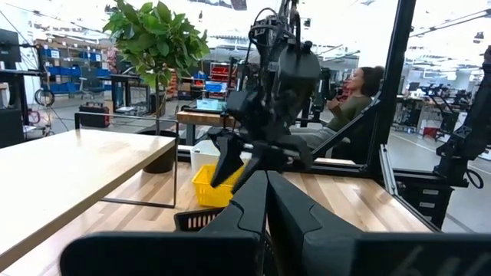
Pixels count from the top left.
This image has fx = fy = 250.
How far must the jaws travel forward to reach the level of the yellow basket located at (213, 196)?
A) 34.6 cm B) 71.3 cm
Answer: A
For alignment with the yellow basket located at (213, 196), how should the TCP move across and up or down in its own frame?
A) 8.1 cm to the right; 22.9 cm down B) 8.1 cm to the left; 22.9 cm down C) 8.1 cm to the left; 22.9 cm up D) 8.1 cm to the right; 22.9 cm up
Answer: B
